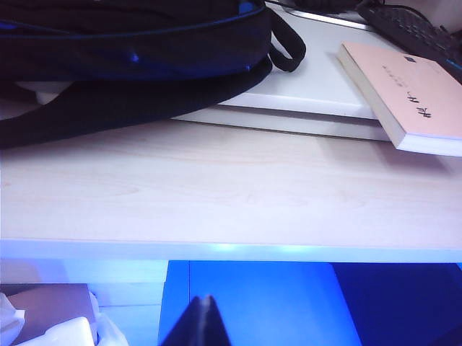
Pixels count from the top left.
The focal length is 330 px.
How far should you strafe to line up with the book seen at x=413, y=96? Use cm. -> right by 21.0 cm
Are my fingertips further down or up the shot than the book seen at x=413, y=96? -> down
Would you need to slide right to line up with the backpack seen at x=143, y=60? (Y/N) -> N
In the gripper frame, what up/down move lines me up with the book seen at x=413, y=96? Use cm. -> down by 2.8 cm
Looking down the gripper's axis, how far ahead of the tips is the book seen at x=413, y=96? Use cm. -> 31.4 cm
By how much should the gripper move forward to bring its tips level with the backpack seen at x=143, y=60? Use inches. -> 7.7 in
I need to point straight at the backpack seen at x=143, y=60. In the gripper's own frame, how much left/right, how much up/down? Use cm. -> left by 6.4 cm, up by 3.3 cm
